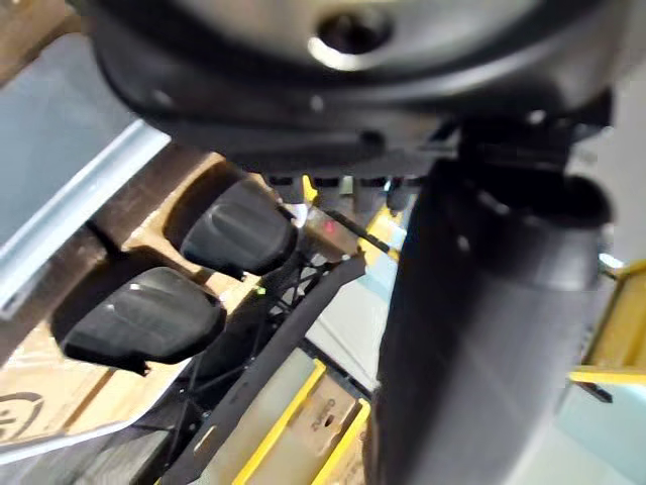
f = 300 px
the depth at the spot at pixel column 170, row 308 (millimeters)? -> I'd say 430 millimeters.
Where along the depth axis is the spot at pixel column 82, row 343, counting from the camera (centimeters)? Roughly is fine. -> Somewhere near 33 centimeters.
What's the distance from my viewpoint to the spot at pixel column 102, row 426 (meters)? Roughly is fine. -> 0.52 meters or so.
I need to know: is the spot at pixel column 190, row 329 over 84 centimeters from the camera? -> no
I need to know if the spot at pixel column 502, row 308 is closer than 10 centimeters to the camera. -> yes
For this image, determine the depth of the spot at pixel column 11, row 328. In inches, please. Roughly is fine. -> The spot at pixel column 11, row 328 sits about 13 inches away.
